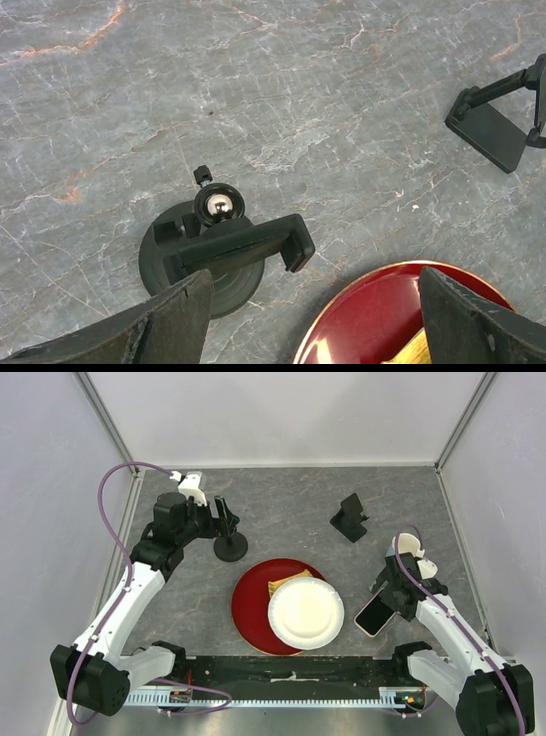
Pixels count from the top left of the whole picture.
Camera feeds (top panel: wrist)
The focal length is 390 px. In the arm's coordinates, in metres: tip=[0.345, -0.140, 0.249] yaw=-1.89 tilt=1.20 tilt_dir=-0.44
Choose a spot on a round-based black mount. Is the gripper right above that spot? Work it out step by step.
Round-based black mount: at (210, 247)
Where the gripper would land: (246, 321)
Offset right in the image ≈ -0.039 m
Offset up in the image ≈ 0.020 m
Image right, in the arm's axes = (cos(yaw), sin(yaw)) = (cos(-1.89), sin(-1.89)) = (-0.314, -0.949)
Image up, in the arm's axes = (-sin(yaw), cos(yaw)) = (0.949, -0.314)
Move = offset right * image right + offset up * image up = -0.039 * (-0.314, -0.949) + 0.020 * (0.949, -0.314) = (0.031, 0.031) m
Target = tip + move = (0.345, -0.140) + (0.031, 0.031) = (0.376, -0.109) m
Distance to move = sqrt(0.031^2 + 0.031^2) = 0.044 m
Lined up (within 0.02 m)? 0.044 >= 0.02, so no
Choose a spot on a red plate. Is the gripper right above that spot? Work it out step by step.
Red plate: at (365, 316)
Where the gripper would land: (246, 321)
Offset right in the image ≈ 0.119 m
Offset up in the image ≈ 0.006 m
Image right, in the arm's axes = (cos(yaw), sin(yaw)) = (cos(-1.89), sin(-1.89)) = (-0.314, -0.949)
Image up, in the arm's axes = (-sin(yaw), cos(yaw)) = (0.949, -0.314)
Move = offset right * image right + offset up * image up = 0.119 * (-0.314, -0.949) + 0.006 * (0.949, -0.314) = (-0.032, -0.115) m
Target = tip + move = (0.345, -0.140) + (-0.032, -0.115) = (0.313, -0.255) m
Distance to move = sqrt((-0.032)^2 + (-0.115)^2) = 0.119 m
Lined up (within 0.02 m)? 0.119 >= 0.02, so no
